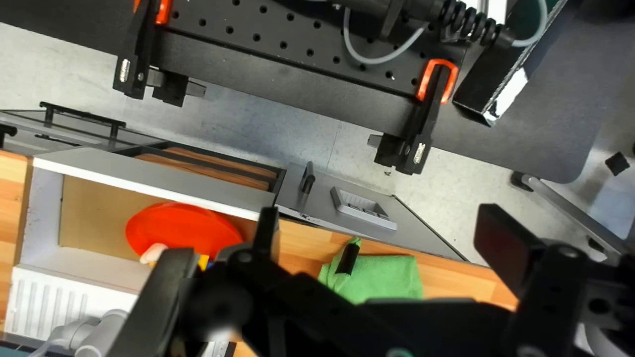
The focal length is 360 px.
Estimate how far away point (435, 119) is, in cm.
34.3
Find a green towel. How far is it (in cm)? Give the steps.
Location: (382, 278)
Opposite edges: (318, 275), (420, 282)
Size in the image = √((420 - 318)² + (282 - 275)²) = 102 px
Actual size ≈ 14.4 cm
Distance from the camera = focal length × actual size / size in the image = 360 × 14.4 / 102 = 50.8 cm
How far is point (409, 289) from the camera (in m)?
0.51
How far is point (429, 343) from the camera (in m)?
0.08
